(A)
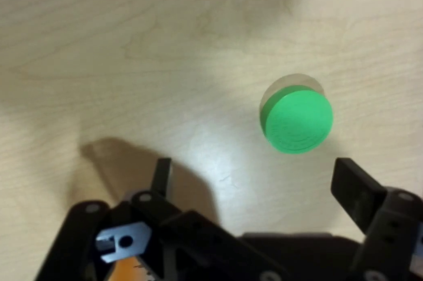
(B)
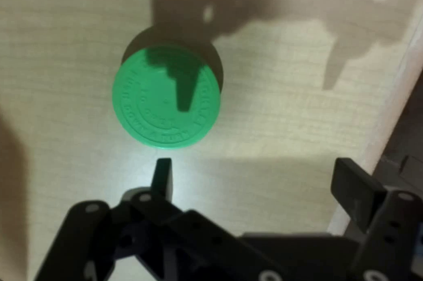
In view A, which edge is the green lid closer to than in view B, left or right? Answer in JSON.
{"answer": "right"}

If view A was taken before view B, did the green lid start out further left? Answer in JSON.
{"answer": "no"}

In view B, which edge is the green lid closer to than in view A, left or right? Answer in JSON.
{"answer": "left"}

